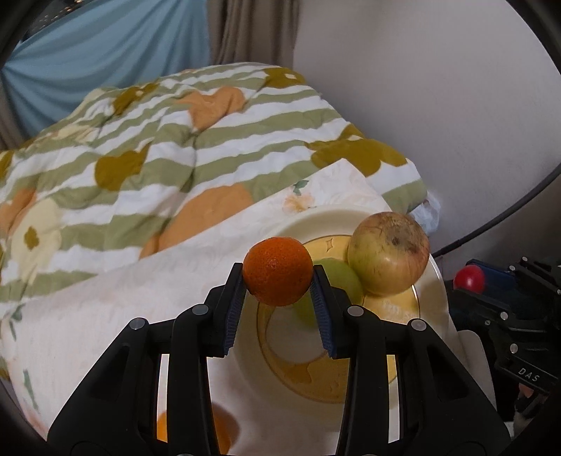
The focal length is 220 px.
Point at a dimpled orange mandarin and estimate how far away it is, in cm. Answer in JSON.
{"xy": [277, 269], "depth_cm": 9.6}
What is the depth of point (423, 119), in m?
0.522
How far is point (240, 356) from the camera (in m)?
0.121
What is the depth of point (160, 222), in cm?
37.1
